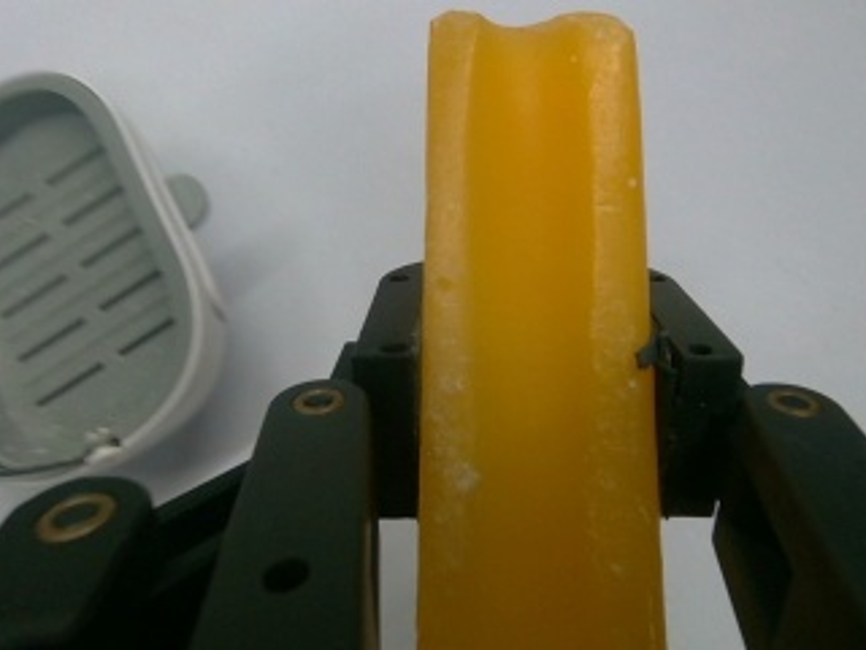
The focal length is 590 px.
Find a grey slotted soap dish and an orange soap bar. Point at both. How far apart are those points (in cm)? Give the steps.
Grey slotted soap dish: at (69, 304), depth ≈ 18.7 cm
Orange soap bar: at (542, 575), depth ≈ 7.7 cm
Offset across the image ≈ 14.6 cm
Depth offset = 18.7 - 7.7 = 11.0 cm
Straight-line distance = √(offset across the image² + depth offset²) = √(14.6² + 11.0²) = 18.3 cm
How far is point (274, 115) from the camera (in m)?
0.25
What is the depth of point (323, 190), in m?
0.24
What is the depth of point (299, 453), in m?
0.07
